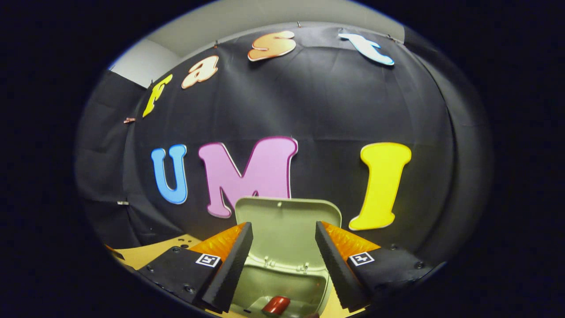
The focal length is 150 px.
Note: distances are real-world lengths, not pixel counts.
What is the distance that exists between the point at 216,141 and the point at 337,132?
36.7cm

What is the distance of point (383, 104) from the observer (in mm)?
293

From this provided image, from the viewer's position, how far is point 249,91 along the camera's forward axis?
38.9cm

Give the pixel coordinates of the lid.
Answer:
[286,229]

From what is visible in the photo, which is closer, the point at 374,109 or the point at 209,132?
the point at 374,109

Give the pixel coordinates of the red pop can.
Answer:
(276,305)

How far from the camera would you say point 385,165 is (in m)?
0.305

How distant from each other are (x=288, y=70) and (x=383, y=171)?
1.432 feet

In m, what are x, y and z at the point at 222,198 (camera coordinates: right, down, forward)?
(-0.207, 0.132, 0.440)

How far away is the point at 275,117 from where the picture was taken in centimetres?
37.2

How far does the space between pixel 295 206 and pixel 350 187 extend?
0.687 feet

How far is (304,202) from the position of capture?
0.660ft

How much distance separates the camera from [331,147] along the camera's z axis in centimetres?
34.3

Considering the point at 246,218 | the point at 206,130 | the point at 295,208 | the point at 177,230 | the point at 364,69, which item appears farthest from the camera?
the point at 177,230

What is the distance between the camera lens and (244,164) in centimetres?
40.2

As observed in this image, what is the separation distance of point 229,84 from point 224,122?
172 mm

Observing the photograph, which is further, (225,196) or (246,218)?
(225,196)

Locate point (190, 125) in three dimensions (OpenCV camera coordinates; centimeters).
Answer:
(-36.3, -17.1, 44.8)

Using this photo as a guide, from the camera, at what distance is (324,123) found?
1.120 feet
